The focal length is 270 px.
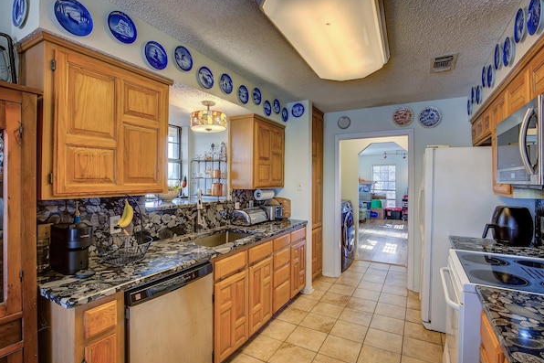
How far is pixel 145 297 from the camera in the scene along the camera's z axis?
1.39 meters

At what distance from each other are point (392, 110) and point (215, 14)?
276 cm

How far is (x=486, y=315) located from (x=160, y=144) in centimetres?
195

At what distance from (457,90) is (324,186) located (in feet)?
6.44

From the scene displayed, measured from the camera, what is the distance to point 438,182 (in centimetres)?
248

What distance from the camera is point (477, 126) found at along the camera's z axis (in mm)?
2795

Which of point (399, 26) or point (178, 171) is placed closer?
point (399, 26)

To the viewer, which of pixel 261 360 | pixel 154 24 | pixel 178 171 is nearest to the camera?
pixel 154 24

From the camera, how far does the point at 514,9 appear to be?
1.56m

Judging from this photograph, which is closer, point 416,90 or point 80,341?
point 80,341

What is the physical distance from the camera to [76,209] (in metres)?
1.63

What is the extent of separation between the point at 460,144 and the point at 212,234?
10.0 feet

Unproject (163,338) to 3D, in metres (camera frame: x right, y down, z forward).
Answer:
(-0.60, 0.87, 1.50)

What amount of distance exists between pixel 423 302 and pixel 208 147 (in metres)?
3.24

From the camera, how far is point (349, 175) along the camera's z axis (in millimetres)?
4986

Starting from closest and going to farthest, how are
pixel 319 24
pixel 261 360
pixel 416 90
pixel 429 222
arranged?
pixel 319 24, pixel 261 360, pixel 429 222, pixel 416 90

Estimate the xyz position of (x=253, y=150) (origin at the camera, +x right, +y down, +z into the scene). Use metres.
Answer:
(-0.20, -0.33, 2.87)

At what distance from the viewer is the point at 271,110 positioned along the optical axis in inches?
123

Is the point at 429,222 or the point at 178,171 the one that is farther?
the point at 178,171

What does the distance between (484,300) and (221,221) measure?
7.21ft

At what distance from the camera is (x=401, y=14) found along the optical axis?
162 cm

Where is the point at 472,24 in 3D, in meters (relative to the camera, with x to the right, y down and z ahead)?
(1.29, -1.01, 1.73)

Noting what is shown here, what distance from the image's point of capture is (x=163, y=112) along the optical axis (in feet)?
6.04
